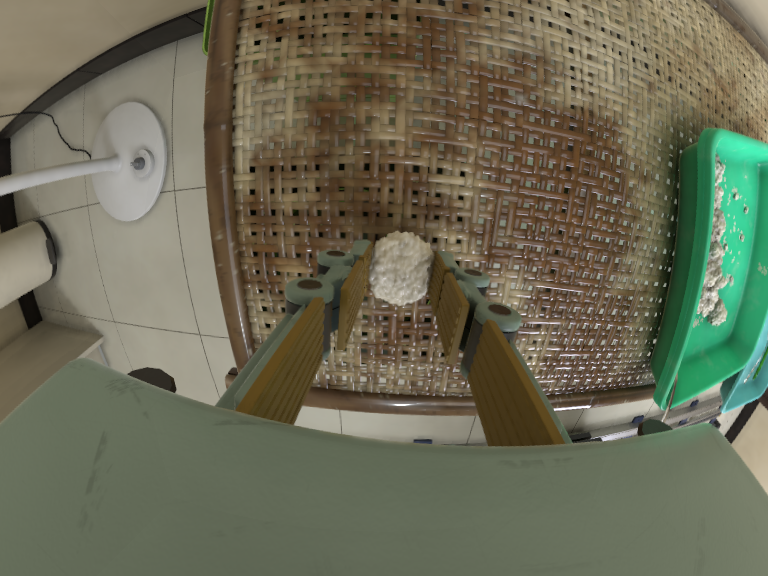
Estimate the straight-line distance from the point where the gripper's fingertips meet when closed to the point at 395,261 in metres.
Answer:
0.018

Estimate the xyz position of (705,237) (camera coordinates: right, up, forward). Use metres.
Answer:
(0.302, 0.048, 0.176)

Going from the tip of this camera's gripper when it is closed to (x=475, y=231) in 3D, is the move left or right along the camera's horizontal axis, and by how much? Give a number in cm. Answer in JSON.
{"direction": "right", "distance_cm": 6.7}

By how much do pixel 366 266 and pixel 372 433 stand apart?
32.67 inches

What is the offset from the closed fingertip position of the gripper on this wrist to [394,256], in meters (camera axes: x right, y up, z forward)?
(-0.004, 0.016, 0.012)

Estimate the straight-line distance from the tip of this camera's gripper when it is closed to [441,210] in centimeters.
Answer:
8.4

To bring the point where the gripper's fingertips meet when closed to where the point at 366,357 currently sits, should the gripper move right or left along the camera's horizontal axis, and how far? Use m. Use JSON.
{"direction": "left", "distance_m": 0.029}

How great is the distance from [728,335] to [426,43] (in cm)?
60.1

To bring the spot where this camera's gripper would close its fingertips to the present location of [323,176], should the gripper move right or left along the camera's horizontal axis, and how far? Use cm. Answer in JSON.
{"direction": "left", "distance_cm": 6.1}

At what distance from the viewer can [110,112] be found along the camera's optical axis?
502mm

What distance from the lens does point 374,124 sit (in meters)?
0.222

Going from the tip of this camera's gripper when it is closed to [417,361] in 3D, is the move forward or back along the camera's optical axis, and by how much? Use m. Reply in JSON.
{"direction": "forward", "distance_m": 0.108}

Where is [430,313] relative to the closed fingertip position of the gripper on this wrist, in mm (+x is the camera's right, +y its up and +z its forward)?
(32, -30, 87)

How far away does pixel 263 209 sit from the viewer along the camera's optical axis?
0.253 meters

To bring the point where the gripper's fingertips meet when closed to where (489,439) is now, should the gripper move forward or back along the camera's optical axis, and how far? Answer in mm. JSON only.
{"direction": "back", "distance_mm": 105}

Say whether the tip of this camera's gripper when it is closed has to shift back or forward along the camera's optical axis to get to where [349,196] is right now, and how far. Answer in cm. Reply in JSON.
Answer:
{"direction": "forward", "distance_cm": 4.7}

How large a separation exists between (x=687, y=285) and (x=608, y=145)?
0.545ft

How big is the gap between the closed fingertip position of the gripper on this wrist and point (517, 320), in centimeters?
9.3

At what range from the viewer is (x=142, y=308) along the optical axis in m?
0.743

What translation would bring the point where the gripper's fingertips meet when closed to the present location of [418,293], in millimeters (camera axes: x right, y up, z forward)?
(14, -10, 22)
